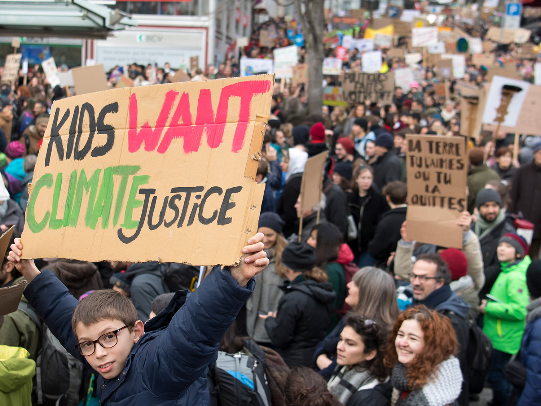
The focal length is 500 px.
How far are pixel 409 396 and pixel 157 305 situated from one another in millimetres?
1372

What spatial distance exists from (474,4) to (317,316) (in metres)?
57.2

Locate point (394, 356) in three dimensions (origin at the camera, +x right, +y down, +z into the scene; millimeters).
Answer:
(666, 824, 2674)

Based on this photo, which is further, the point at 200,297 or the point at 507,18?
the point at 507,18

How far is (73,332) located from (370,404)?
4.89 ft

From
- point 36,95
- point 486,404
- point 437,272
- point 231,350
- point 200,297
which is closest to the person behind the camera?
point 200,297

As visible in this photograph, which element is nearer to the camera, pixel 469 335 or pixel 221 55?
pixel 469 335

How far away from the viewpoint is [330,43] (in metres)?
28.7

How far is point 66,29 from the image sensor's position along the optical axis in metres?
4.77

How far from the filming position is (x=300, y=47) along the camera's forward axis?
2919 cm

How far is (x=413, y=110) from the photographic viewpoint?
37.2ft

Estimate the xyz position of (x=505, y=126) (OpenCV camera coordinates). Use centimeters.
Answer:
(337, -109, 713)

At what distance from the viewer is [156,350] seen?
157 centimetres

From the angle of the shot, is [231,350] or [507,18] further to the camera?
[507,18]

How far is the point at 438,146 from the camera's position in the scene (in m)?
4.36

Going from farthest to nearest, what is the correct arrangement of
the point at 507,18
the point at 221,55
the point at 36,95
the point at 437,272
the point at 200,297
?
1. the point at 507,18
2. the point at 221,55
3. the point at 36,95
4. the point at 437,272
5. the point at 200,297

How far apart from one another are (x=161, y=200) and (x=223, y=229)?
31cm

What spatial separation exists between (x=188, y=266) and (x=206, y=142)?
1830 millimetres

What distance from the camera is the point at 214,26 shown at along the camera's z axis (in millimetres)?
25078

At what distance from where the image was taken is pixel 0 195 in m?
2.62

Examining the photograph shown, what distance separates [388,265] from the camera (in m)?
4.75

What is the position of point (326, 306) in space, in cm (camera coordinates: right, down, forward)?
(40, 74, 356)

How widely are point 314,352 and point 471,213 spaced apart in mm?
3893
